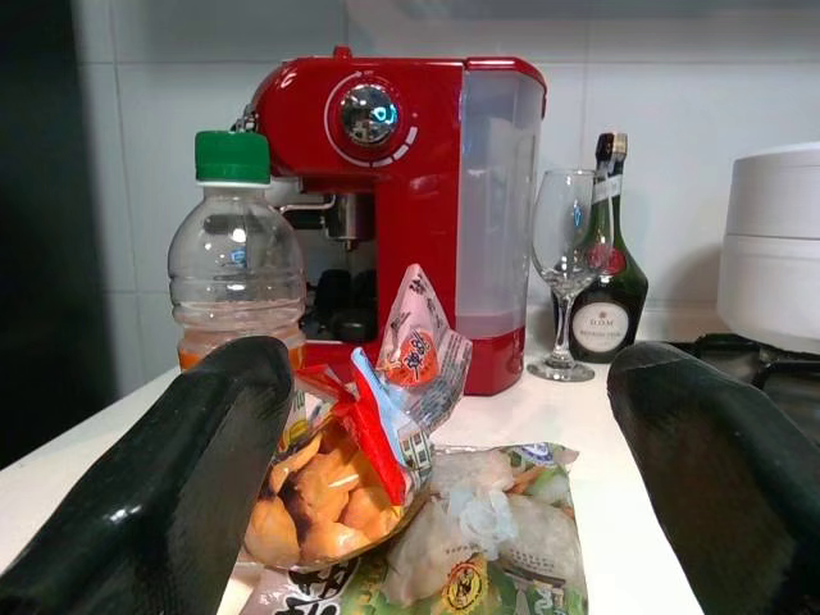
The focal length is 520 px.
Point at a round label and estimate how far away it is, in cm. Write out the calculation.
Position in the image: (598, 323)
Edges: (573, 327), (627, 327)
Apparent size = 627 - 573 = 54 px
Physical size: about 5.7 cm
Distance = focal length * physical size / apparent size = 520 * 5.7 / 54 = 54.9 cm
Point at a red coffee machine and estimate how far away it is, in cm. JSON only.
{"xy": [411, 153], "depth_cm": 42.9}
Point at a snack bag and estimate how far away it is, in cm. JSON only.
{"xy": [500, 550], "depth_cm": 18.9}
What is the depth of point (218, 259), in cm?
21.2
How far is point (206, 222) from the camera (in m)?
0.213
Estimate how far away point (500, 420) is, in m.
0.422
